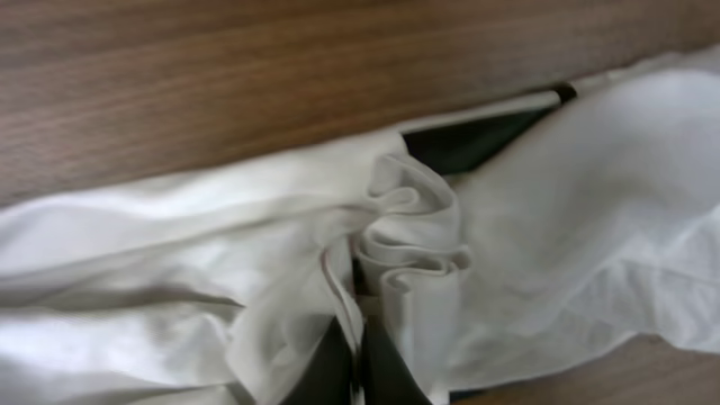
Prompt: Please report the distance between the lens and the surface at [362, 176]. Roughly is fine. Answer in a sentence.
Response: The surface at [362, 176] lies at roughly 0.15 metres from the camera.

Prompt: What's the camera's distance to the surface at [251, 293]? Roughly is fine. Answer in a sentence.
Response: Along the camera's viewing axis, the surface at [251, 293] is 0.15 metres out.

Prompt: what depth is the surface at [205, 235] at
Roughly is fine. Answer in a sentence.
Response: From the lens, the surface at [205, 235] is about 0.15 metres away.

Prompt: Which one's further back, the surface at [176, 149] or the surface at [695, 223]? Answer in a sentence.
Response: Comparing the surface at [695, 223] and the surface at [176, 149], the more distant object is the surface at [695, 223].

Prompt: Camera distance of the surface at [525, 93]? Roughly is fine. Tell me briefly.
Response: The depth of the surface at [525, 93] is 0.18 metres.

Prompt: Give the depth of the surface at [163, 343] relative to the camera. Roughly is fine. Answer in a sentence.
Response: Looking through the camera, the surface at [163, 343] is about 0.15 metres away.

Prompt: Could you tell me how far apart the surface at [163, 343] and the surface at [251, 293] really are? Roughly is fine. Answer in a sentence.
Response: The surface at [251, 293] lies at a distance from the surface at [163, 343] of about 0.04 metres.

